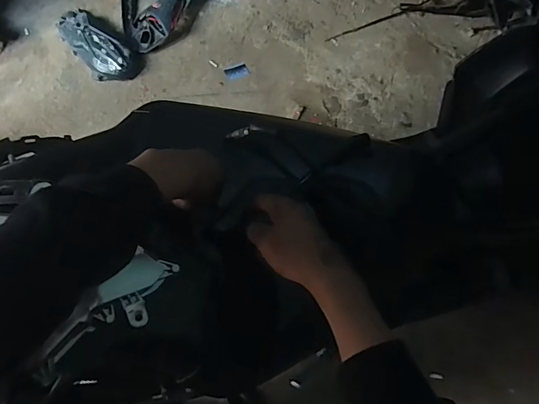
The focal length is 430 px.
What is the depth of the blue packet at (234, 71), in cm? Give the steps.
Opposite edges: (225, 75), (248, 68)
Physical size ≈ 9.2 cm
Size in pixels = √((248 − 225)² + (75 − 68)²) = 24 px
Distance = focal length × physical size / size in pixels = 430 × 9.2 / 24 = 164.8 cm
